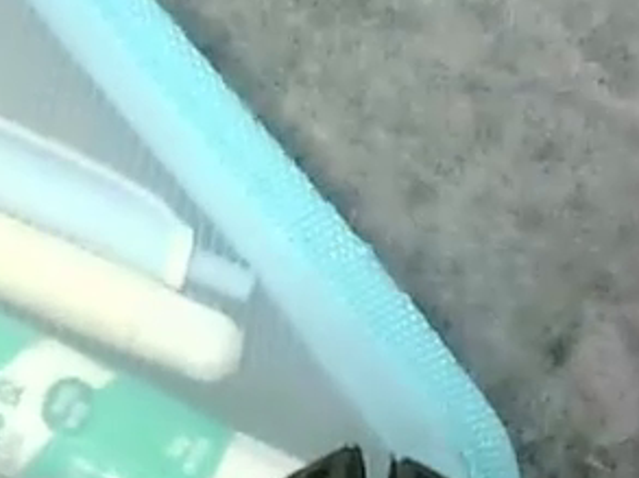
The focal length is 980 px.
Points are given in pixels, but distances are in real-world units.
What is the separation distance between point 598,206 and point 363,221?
0.147 feet

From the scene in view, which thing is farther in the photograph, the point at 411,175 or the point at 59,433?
the point at 411,175

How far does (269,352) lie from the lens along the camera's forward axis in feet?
0.495

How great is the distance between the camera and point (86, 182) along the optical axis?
15.7cm

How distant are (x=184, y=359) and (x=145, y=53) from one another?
5.3cm

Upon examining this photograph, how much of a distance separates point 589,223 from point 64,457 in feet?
0.320

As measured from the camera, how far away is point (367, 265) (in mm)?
159

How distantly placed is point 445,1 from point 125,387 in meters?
0.093

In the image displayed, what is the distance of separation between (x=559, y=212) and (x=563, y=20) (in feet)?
0.132

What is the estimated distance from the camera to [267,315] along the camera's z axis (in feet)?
0.500

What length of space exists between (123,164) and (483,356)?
0.215 feet

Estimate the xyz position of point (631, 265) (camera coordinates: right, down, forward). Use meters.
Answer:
(0.057, 0.004, 0.175)

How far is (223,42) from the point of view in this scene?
0.177 meters

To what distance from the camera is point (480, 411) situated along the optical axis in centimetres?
15.6

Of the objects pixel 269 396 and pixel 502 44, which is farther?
pixel 502 44

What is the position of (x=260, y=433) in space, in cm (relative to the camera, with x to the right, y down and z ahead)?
(-0.9, 2.9, 14.7)

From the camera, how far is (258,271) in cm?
15.4

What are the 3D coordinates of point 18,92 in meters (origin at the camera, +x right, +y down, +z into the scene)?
(-0.046, -0.022, 0.163)

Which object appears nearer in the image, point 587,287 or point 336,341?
point 336,341

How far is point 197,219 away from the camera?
0.157 meters

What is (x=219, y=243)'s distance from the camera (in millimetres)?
155
